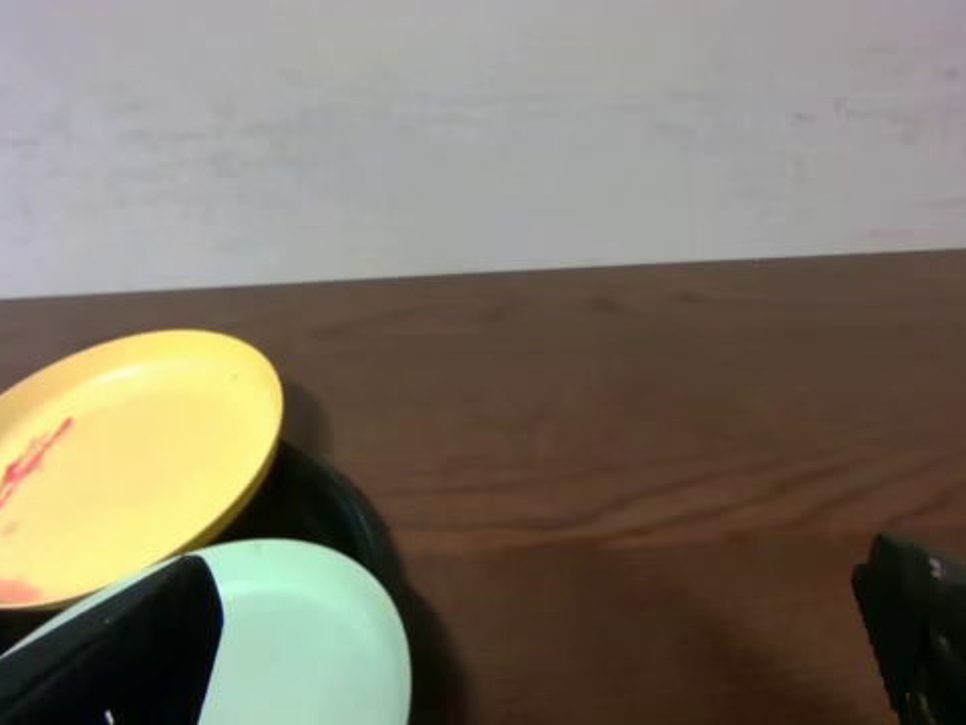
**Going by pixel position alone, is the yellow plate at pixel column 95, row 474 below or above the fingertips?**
Above.

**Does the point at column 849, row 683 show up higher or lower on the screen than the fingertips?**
Lower.

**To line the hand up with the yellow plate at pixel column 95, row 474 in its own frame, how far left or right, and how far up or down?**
Left: 9.2 in / down: 5.2 in.

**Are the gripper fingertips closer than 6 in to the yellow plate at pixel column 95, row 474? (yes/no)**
No.

